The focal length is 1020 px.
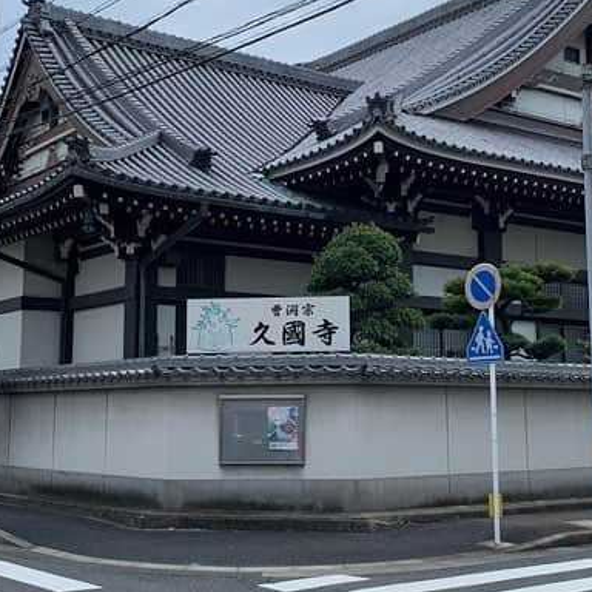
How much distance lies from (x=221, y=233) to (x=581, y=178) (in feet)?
20.7

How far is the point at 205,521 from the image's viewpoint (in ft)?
42.1

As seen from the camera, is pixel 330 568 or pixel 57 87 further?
pixel 57 87

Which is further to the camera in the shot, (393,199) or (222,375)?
(393,199)

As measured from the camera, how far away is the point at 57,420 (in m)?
15.6

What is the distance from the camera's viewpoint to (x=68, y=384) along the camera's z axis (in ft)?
49.8

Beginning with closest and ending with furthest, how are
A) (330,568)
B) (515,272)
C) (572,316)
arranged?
1. (330,568)
2. (515,272)
3. (572,316)

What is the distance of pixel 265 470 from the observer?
43.1ft

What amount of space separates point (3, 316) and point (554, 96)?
12134 millimetres

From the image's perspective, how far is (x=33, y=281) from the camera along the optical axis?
63.1 ft

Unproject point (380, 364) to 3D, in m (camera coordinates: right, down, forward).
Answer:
(1.08, 0.88, 13.07)

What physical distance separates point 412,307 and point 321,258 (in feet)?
5.72

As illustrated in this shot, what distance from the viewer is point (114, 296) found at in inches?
684

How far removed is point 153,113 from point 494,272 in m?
10.5

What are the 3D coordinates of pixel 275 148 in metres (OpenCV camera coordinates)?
(-0.42, -2.96, 20.41)

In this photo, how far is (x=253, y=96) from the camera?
76.9 ft

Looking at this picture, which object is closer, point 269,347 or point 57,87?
point 269,347

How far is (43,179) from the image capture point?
1606 centimetres

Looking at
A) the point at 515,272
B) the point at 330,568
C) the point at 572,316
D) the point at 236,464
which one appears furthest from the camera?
the point at 572,316

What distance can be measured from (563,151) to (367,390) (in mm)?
9428

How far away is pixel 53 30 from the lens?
21.6 m

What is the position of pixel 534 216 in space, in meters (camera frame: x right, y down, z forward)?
(4.53, -1.51, 19.20)

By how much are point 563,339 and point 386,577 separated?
819cm
